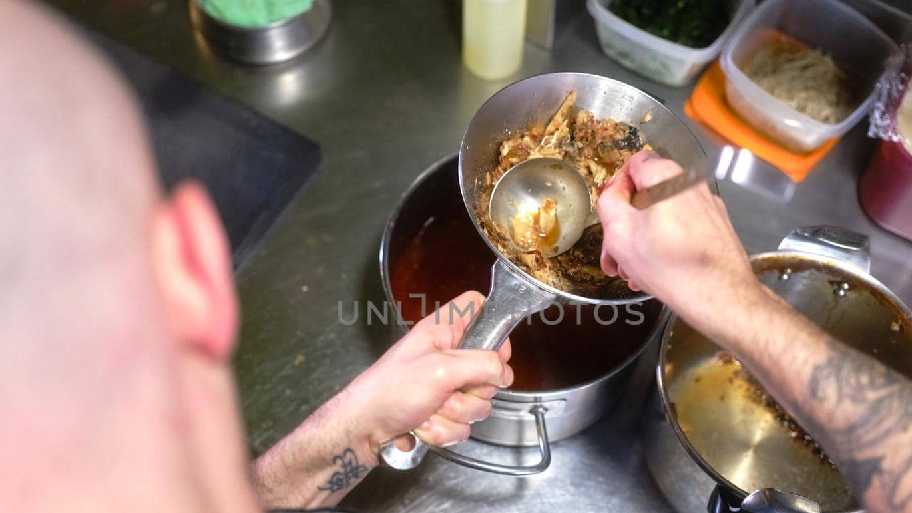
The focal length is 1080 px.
Does the plastic container with shredded food located at (x=813, y=32) measure less than 300 millimeters from side to side?
=> Yes.
Give the depth of the second stainless steel pot located at (x=751, y=434) relative to the camera. In mm, please. Just the number.
=> 951
